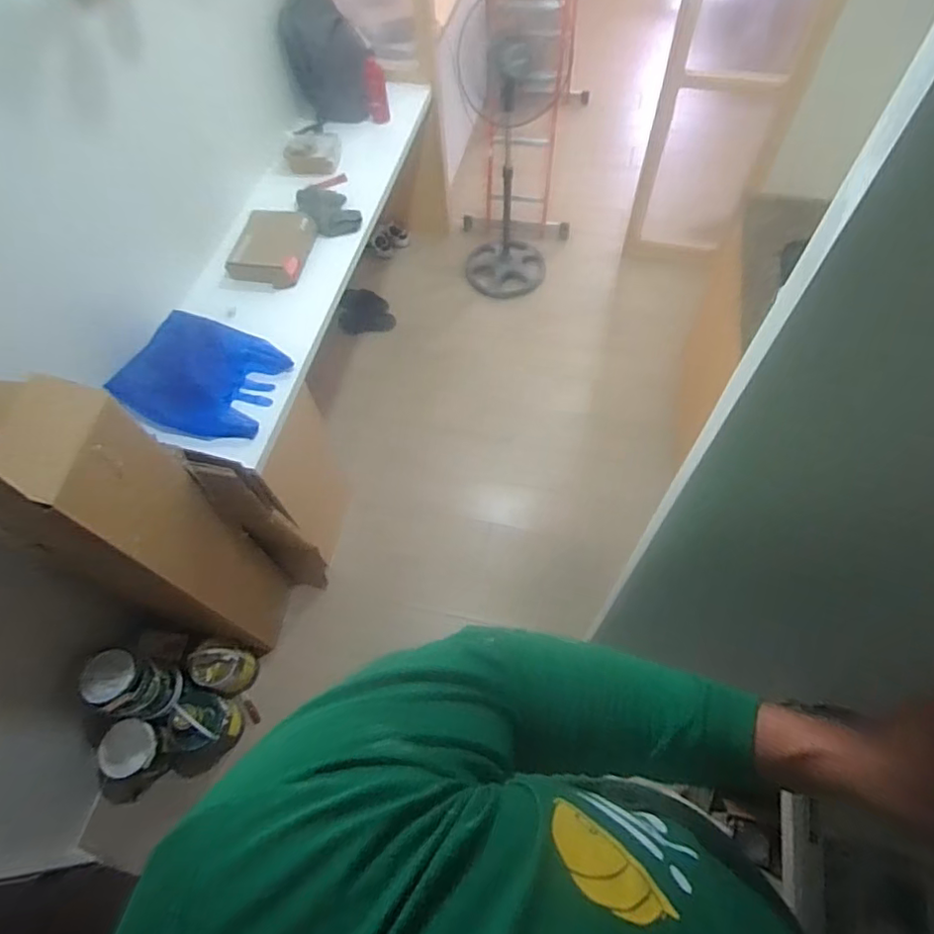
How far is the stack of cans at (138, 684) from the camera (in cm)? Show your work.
Edges: (81, 670), (177, 702)
Physical size ~ 27.8 cm
Size in the image = sqrt((177 - 81)**2 + (702 - 670)**2) = 101 px
Focal length ~ 580 px
Distance = focal length * physical size / size in the image = 580 * 27.8 / 101 = 159.6 cm
